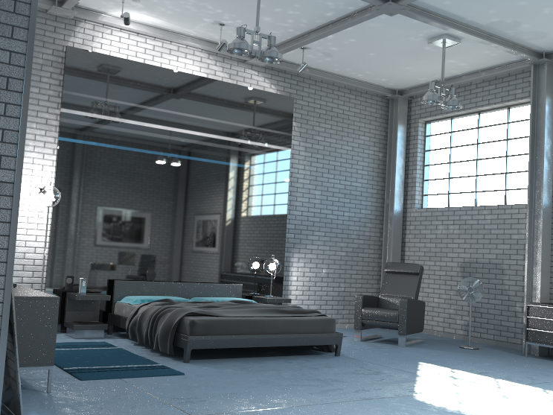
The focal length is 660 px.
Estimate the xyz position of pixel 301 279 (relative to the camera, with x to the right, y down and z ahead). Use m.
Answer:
(0.39, 1.11, 10.17)

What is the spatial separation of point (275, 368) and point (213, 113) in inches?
164

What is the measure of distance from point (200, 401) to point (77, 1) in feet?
16.8

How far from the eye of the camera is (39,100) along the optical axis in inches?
320

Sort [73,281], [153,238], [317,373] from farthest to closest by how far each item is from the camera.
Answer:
[153,238] → [73,281] → [317,373]

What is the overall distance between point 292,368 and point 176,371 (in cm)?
119

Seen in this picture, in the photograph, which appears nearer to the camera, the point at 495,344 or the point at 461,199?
the point at 495,344

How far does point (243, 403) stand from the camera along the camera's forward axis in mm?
4748

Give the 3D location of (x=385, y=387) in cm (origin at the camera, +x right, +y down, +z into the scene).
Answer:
(94, 155, 567)

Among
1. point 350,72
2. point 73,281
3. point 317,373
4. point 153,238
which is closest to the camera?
point 317,373

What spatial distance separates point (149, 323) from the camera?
6952 mm

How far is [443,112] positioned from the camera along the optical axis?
1052 cm

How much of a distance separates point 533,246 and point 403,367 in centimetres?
302

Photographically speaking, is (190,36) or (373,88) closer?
(190,36)

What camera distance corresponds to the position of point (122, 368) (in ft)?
19.1

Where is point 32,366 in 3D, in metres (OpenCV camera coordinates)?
(-1.72, 1.12, 4.71)

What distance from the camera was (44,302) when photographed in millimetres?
4758

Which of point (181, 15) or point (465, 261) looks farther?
point (465, 261)

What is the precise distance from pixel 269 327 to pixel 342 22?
12.3 feet

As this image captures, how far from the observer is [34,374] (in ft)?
17.8

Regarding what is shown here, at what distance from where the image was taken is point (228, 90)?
9392 mm

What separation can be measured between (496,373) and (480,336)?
2.85 m

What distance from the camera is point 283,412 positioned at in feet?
14.9
